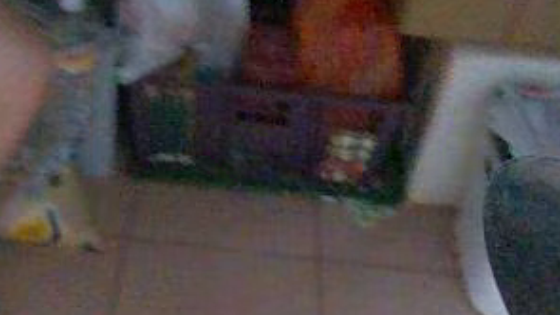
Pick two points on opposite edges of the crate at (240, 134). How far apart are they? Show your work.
Physical size ≈ 41.7 cm
Edges: (130, 122), (400, 152)
Apparent size = √((400 - 130)² + (152 - 122)²) = 272 px
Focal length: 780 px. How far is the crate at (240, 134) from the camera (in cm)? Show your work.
Distance = focal length · physical size / apparent size = 780 · 41.7 / 272 = 119.6 cm
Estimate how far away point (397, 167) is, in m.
1.198
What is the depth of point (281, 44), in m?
1.108
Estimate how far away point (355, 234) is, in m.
1.146
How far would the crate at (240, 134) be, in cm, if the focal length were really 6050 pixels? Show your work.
Distance = focal length · physical size / apparent size = 6050 · 41.7 / 272 = 927.5 cm
